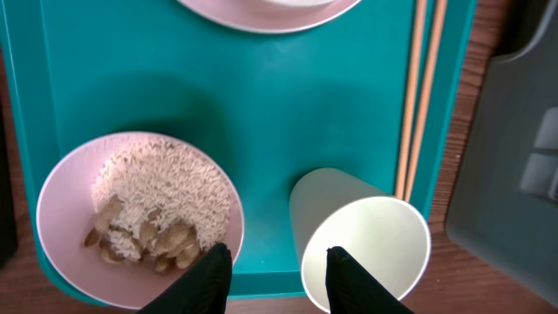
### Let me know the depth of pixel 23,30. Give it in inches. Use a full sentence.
Seen from the camera, pixel 23,30 lies at a depth of 6.6 inches.

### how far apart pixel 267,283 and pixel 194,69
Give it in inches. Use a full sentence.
The actual distance between pixel 267,283 and pixel 194,69 is close to 7.1 inches.

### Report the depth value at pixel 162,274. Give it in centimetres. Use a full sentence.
Pixel 162,274 has a depth from the camera of 20.3 centimetres.

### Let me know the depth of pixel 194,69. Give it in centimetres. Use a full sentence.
Measured from the camera, pixel 194,69 is 19.5 centimetres away.

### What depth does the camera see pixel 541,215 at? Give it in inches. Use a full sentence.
From the lens, pixel 541,215 is about 7.4 inches away.

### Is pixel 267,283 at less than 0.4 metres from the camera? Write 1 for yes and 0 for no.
1

